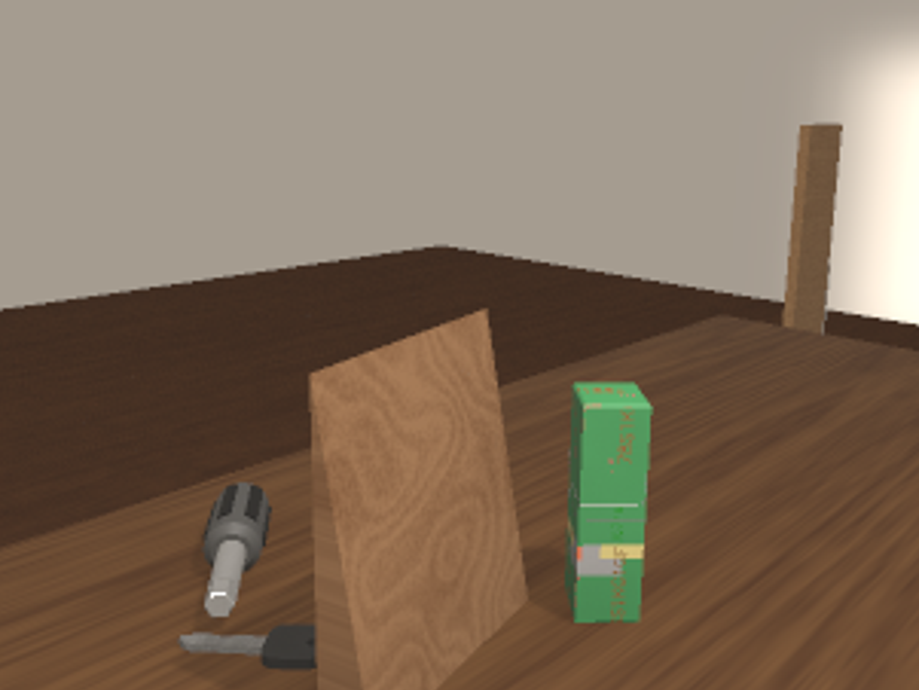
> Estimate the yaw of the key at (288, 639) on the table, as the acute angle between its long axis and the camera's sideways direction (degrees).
6
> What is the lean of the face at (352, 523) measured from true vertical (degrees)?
10
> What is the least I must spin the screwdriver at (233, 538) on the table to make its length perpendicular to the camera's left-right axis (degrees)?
7
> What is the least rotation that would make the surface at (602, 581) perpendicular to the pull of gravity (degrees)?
90
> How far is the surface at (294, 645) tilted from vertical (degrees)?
88
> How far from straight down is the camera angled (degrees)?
75
